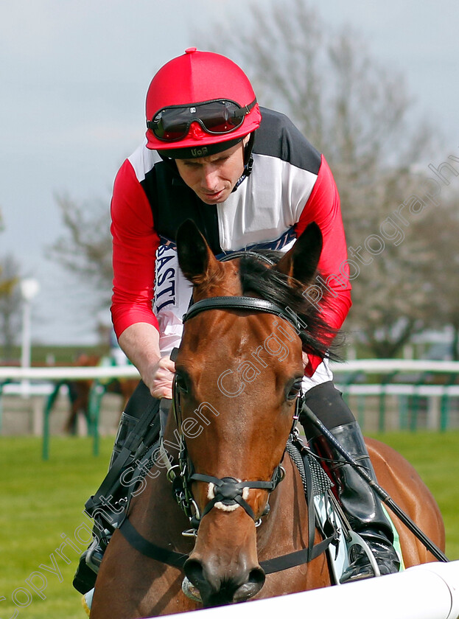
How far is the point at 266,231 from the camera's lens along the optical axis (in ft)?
22.6

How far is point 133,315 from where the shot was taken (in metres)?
6.71

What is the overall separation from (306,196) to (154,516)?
1673 mm

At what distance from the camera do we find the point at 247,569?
4320 mm

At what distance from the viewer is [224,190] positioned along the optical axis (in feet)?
20.3

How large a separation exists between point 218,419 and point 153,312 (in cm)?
266

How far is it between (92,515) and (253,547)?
2.21m

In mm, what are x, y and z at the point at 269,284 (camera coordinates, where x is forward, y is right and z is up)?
(5320, 135, 84)

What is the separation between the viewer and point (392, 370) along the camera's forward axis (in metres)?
27.5

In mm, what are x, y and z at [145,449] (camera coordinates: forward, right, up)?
(6473, -347, -580)

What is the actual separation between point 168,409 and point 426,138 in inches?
2032

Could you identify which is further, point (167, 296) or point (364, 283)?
point (364, 283)

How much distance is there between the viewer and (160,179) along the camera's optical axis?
6.63 metres

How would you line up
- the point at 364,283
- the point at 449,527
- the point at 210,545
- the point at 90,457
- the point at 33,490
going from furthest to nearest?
1. the point at 364,283
2. the point at 90,457
3. the point at 33,490
4. the point at 449,527
5. the point at 210,545

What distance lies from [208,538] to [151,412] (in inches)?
86.1

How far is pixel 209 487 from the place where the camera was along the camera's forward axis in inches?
183

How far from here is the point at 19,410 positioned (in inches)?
1391

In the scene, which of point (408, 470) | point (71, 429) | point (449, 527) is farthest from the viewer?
point (71, 429)

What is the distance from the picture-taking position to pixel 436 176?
25.3ft

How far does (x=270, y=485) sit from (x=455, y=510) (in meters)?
13.3

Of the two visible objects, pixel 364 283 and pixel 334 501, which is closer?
pixel 334 501

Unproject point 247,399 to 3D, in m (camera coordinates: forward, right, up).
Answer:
(4.73, 0.06, -0.27)

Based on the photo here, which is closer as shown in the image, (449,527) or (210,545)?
(210,545)
